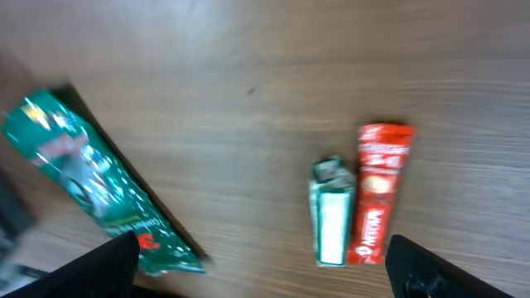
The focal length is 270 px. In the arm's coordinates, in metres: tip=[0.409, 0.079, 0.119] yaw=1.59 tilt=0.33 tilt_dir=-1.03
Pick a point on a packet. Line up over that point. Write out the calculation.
Packet: at (385, 139)
Going straight down, the gripper lands at: (313, 101)
Offset right in the picture: about 0.054 m
Offset up in the picture: about -0.018 m
Picture right, in the arm's axes = (cos(yaw), sin(yaw)) = (cos(1.59), sin(1.59)) = (-0.019, 1.000)
Picture up, in the arm's axes = (-sin(yaw), cos(yaw)) = (-1.000, -0.019)
Move = offset right * picture right + offset up * picture up = 0.054 * (-0.019, 1.000) + (-0.018) * (-1.000, -0.019) = (0.017, 0.054) m
Target = tip + move = (0.409, 0.079) + (0.017, 0.054) = (0.426, 0.133) m
Distance to move = sqrt(0.017^2 + 0.054^2) = 0.057 m
Lined up before the move (within 0.02 m)? 0.057 >= 0.02, so no
